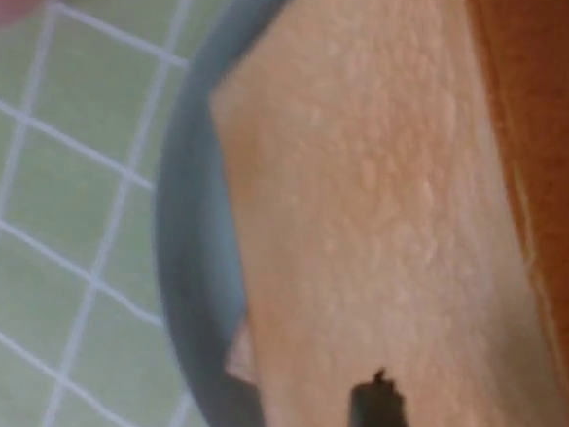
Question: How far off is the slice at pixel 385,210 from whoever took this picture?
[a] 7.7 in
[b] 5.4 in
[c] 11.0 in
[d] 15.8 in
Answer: [b] 5.4 in

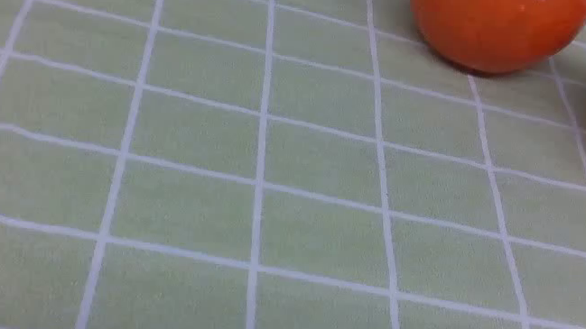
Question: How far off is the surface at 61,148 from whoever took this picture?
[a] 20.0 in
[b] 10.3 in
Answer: [b] 10.3 in

